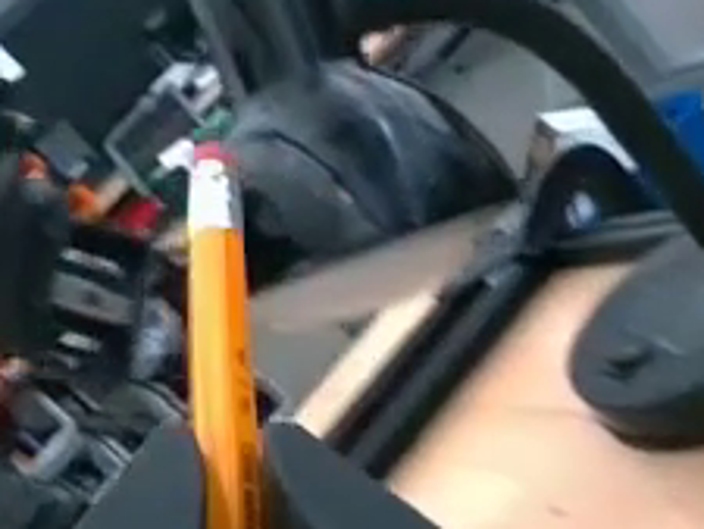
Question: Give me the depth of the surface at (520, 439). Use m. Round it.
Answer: That's 0.57 m.

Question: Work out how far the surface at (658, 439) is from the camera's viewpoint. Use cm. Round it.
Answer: I'd say 48 cm.

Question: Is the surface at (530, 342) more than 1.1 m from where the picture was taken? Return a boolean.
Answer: false

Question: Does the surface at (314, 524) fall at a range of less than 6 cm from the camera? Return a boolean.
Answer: false

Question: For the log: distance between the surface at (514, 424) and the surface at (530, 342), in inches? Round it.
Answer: Around 3 in, point to point.

